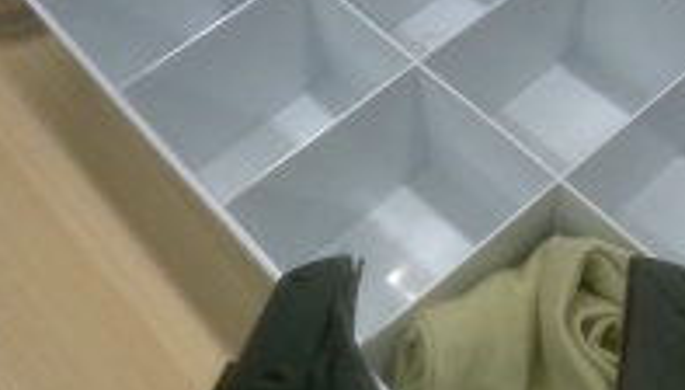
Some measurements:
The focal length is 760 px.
Weighing the point at (485, 154) against the rolled yellow cloth at (526, 353) for camera distance, the nearer is the rolled yellow cloth at (526, 353).
Weighing the point at (676, 377) against the point at (349, 231) for camera distance, the nearer is the point at (676, 377).
Weighing the point at (405, 158) against the point at (425, 346) for camera distance, the nearer is the point at (425, 346).
